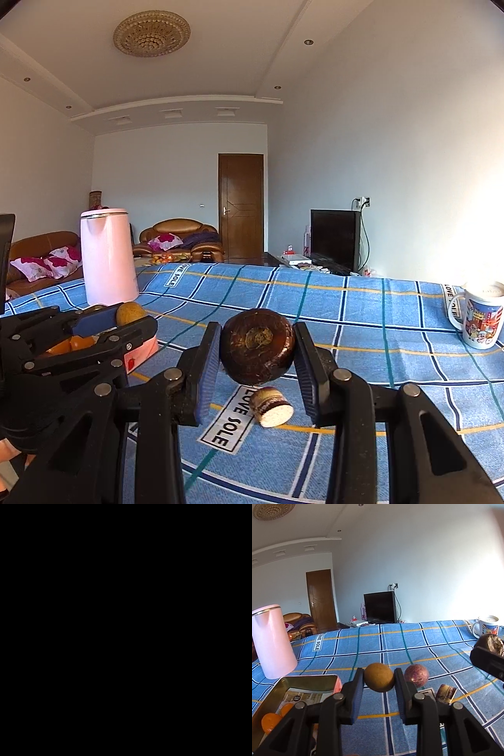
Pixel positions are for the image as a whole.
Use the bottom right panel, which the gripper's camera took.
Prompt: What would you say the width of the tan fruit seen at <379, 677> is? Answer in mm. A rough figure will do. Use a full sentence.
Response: The tan fruit seen at <379, 677> is roughly 26 mm across.

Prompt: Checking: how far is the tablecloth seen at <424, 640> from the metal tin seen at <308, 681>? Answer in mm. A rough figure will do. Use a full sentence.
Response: distance from the tablecloth seen at <424, 640> to the metal tin seen at <308, 681> is roughly 373 mm

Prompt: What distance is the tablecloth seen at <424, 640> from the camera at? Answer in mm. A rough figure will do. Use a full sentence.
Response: The distance between the lens and the tablecloth seen at <424, 640> is 427 mm.

